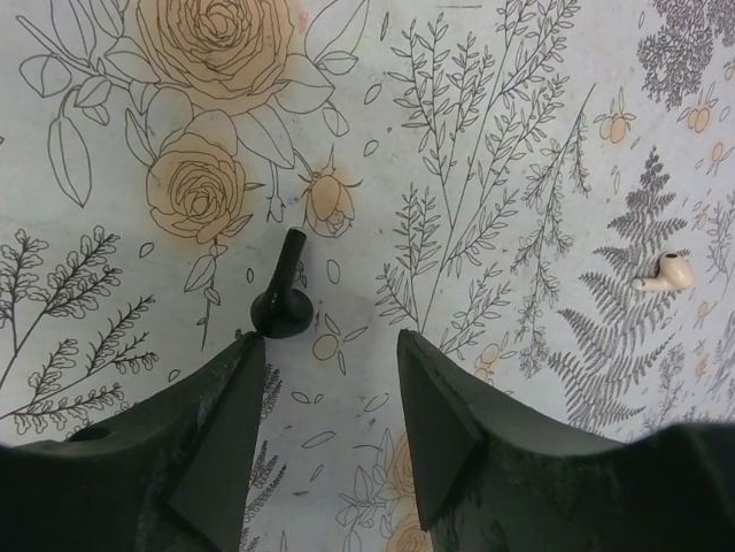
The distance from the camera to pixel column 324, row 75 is 13.9cm.
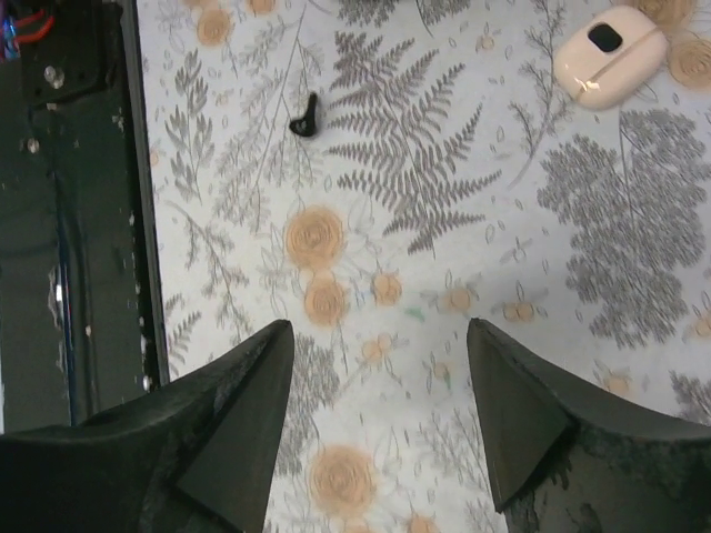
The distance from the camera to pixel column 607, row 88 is 24.8cm.
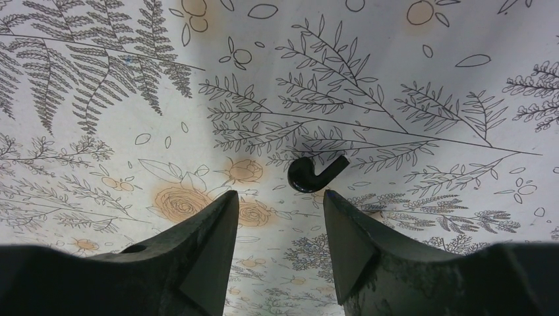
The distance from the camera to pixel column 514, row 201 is 15.4cm.
